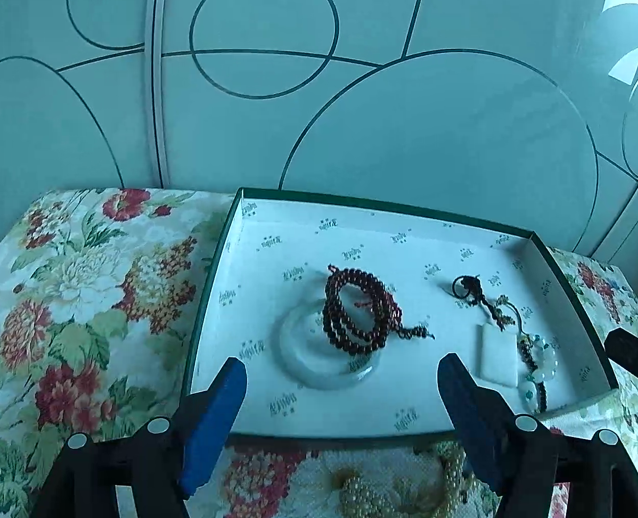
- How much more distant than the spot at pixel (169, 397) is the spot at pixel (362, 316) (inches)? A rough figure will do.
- 2 inches.
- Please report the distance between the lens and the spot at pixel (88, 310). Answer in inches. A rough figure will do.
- 8 inches.
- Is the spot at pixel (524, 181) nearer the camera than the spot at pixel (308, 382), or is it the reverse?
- The spot at pixel (308, 382).
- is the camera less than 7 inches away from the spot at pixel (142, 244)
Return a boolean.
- False
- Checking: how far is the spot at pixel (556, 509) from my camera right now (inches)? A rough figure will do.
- 5 inches.
